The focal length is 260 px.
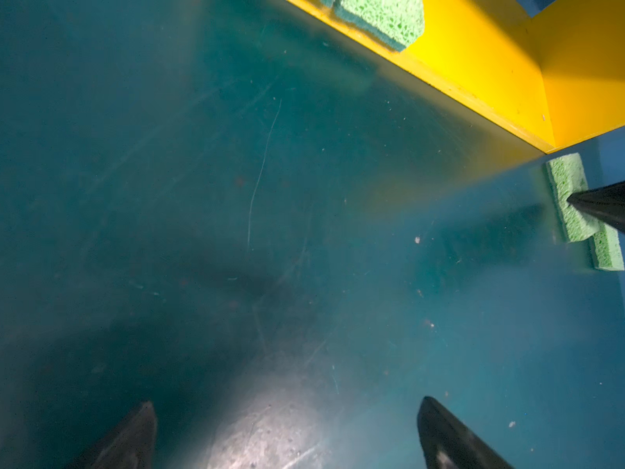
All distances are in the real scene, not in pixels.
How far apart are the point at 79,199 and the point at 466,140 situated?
317 mm

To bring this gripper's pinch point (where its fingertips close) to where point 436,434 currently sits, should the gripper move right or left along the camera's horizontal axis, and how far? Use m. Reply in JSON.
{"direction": "right", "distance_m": 0.046}

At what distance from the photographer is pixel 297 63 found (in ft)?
0.56

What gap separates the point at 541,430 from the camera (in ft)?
0.91

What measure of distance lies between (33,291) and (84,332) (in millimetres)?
21

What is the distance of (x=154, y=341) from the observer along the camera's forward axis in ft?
0.33

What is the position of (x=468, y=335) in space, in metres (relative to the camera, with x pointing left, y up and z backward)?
(-0.129, -0.080, -0.230)

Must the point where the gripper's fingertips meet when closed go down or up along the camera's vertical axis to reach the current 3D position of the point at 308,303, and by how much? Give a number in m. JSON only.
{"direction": "up", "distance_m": 0.020}

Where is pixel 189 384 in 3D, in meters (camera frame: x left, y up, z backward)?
(0.052, -0.060, -0.103)

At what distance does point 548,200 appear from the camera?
0.39 meters

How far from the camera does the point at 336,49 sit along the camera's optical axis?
0.20 meters

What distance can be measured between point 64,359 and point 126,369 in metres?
0.02

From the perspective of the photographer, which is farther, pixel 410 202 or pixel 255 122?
pixel 410 202

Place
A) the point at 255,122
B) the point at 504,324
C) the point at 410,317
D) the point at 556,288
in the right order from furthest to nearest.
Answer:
1. the point at 556,288
2. the point at 504,324
3. the point at 410,317
4. the point at 255,122

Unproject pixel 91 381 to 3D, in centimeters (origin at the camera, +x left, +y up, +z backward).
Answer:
(8.1, -5.0, -8.5)

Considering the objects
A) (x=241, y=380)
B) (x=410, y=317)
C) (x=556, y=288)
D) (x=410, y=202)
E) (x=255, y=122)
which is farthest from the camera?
(x=556, y=288)

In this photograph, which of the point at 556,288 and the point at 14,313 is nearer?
the point at 14,313

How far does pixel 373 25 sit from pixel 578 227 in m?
0.41

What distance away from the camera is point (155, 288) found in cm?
10.3

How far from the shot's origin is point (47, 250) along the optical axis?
8.5cm

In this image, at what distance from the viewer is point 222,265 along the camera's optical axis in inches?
4.77

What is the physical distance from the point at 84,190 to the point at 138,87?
1.97 inches

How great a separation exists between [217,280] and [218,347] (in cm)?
2.8

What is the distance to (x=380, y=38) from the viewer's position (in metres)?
0.21

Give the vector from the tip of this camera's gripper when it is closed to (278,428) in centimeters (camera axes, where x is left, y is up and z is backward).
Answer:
(0.7, -3.1, -3.2)

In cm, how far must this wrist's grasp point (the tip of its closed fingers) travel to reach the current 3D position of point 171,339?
5.3

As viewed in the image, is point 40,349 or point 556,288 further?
point 556,288
